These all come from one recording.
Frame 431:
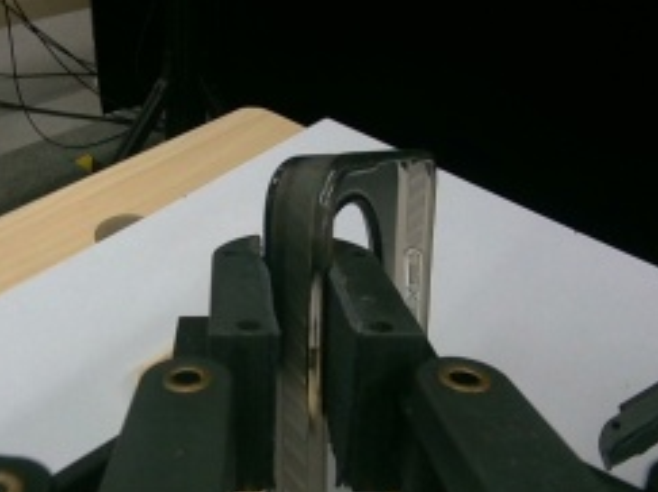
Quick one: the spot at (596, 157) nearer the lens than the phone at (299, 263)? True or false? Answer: False.
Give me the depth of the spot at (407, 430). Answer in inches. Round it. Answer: 3 in.
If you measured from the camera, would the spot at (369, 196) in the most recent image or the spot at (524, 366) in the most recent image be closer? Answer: The spot at (369, 196) in the most recent image.
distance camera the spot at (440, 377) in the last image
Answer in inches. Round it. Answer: 3 in.
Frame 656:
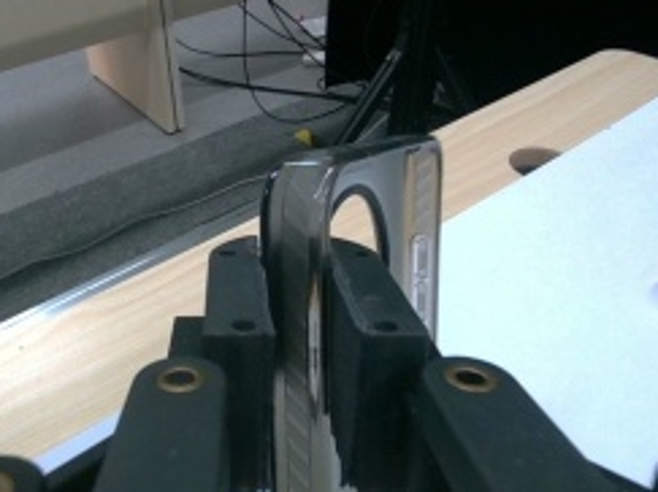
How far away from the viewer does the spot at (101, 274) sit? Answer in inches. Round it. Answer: 50 in.
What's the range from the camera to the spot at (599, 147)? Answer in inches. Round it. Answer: 18 in.
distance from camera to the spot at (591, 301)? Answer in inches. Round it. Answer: 13 in.
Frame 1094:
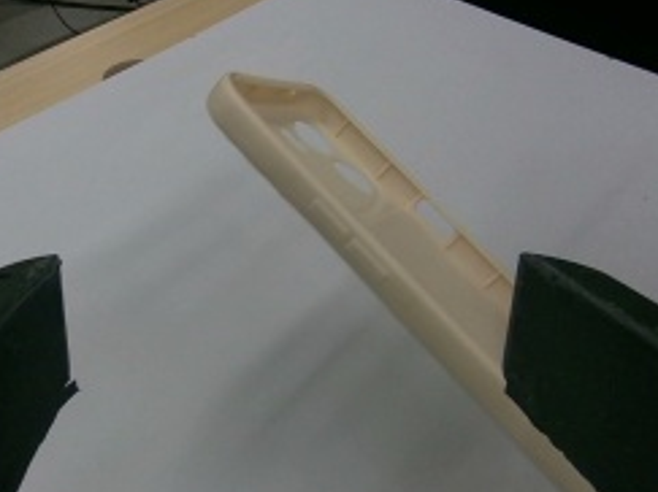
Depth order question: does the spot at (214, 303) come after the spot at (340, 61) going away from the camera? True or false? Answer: False.
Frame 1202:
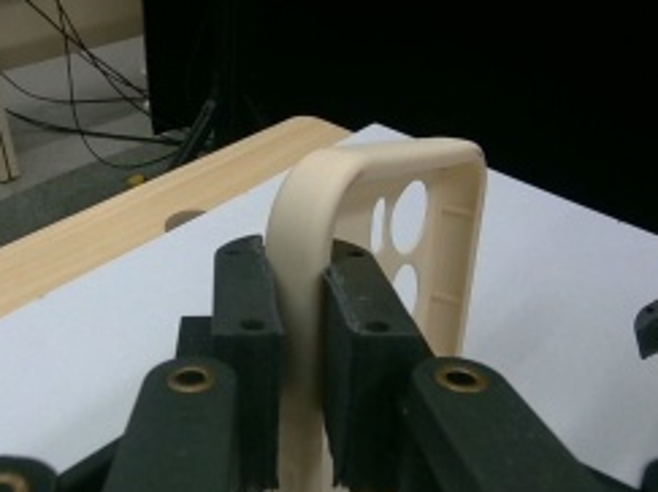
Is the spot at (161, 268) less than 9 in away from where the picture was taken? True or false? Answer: False.
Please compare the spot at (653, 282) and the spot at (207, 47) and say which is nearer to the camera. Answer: The spot at (653, 282).
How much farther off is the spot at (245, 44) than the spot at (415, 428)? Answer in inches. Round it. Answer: 53 in.
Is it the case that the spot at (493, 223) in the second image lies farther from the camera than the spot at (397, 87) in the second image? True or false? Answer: False.
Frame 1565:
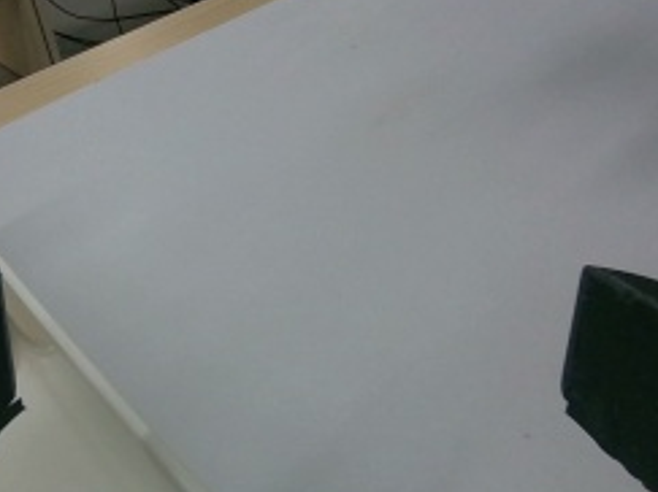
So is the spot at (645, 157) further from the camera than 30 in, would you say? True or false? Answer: False.
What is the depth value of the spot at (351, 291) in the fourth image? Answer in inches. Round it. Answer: 4 in.
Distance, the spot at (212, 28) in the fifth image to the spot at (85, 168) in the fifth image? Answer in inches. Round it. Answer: 10 in.
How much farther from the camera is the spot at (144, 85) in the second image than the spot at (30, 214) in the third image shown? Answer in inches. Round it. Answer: 55 in.
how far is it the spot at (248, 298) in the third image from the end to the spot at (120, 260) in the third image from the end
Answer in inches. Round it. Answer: 3 in.
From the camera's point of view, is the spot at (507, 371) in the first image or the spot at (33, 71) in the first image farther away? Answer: The spot at (33, 71) in the first image.
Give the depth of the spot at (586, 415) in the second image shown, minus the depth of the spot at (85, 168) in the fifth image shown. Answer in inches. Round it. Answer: -2 in.
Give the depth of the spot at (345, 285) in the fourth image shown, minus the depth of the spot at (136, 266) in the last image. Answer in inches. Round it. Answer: -7 in.
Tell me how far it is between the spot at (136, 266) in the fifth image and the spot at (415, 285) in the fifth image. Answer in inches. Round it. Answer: 5 in.
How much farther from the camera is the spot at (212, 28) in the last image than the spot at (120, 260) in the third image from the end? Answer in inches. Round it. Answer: 9 in.
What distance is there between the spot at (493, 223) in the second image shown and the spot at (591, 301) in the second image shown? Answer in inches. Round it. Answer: 3 in.
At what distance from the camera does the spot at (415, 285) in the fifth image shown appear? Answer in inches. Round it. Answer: 11 in.
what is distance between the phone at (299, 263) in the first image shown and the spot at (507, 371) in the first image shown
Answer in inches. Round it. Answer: 12 in.
